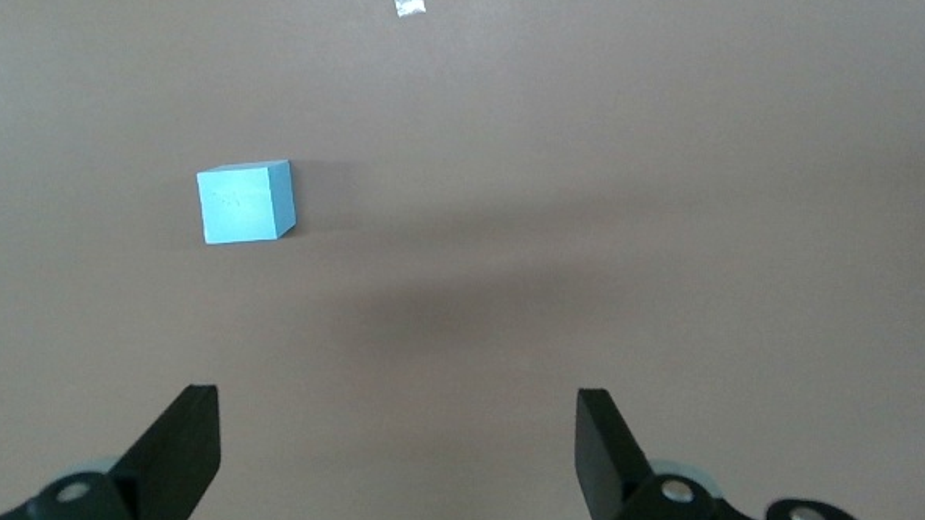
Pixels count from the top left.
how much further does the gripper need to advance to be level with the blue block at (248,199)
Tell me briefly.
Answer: 0.334 meters in the pointing direction.
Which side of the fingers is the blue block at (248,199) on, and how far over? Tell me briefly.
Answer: Estimate: 0.146 meters to the left.
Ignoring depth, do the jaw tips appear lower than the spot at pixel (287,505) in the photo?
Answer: No.
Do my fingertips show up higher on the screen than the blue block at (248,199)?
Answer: No.
